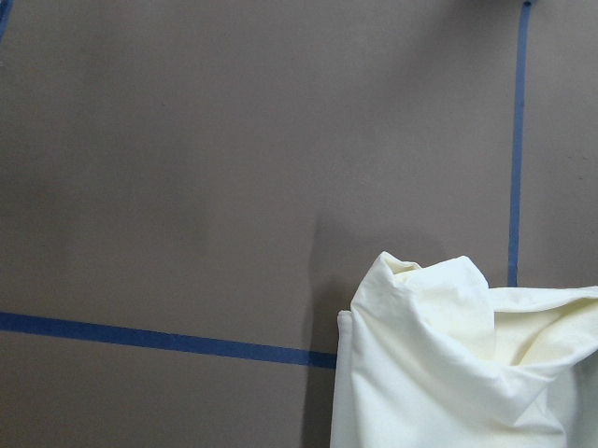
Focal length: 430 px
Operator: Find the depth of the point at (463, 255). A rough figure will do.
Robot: 34 centimeters
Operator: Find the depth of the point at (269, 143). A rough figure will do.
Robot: 31 centimeters
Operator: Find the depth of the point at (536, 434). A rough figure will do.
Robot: 32 centimeters
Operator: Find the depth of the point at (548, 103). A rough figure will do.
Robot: 39 centimeters
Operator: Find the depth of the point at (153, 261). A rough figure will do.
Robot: 27 centimeters
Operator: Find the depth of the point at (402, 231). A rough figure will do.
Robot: 33 centimeters
